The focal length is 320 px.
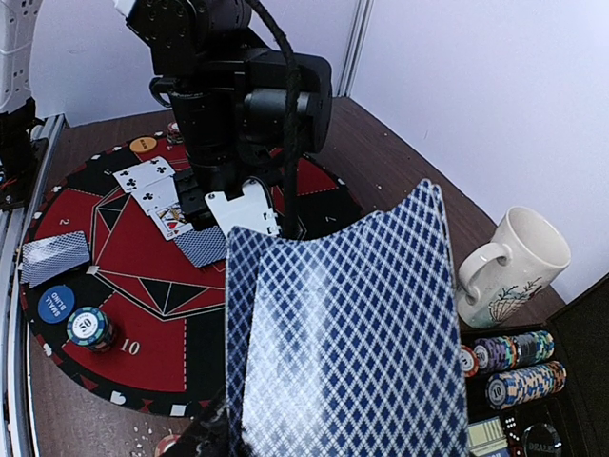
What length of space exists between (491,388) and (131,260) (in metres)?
0.422

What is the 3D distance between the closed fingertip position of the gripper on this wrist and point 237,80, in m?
0.195

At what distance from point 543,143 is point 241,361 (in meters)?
0.543

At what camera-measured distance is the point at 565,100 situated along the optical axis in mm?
359

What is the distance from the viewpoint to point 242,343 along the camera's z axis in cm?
8.5

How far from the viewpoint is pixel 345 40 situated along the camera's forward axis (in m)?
0.750

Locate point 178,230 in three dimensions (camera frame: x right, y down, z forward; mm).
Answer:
(-160, 6, 375)

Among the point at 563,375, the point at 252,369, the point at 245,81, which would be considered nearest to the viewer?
the point at 252,369

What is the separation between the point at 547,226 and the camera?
0.307 m

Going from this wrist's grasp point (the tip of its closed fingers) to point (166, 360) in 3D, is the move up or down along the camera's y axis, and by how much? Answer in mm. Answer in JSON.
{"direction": "down", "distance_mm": 71}

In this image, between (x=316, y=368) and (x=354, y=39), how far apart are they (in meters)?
0.852

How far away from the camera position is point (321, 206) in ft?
1.511

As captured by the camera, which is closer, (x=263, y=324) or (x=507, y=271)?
(x=263, y=324)

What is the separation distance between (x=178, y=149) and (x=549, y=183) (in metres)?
0.615

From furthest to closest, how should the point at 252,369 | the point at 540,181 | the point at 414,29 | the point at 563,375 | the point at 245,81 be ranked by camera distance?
the point at 414,29, the point at 540,181, the point at 563,375, the point at 245,81, the point at 252,369

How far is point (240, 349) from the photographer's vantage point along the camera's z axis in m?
0.084

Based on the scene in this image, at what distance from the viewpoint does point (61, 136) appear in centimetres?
49.1

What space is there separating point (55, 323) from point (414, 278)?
1.146 feet

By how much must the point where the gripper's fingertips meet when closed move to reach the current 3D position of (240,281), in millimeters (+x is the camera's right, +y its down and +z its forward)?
(-22, -38, 3)

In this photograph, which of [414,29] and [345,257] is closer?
[345,257]

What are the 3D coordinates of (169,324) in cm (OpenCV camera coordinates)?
(-13.8, 9.8, 29.1)

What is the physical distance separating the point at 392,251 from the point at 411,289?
0.011 meters

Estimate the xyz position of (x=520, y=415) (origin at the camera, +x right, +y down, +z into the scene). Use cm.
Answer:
(22.6, 20.2, 25.1)

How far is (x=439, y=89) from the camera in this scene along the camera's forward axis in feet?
1.892

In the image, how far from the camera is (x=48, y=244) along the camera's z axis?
1.011 feet

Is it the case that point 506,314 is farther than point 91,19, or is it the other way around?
point 91,19

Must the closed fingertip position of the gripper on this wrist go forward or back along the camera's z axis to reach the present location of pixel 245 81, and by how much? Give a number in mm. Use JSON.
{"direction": "forward", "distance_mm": 110}
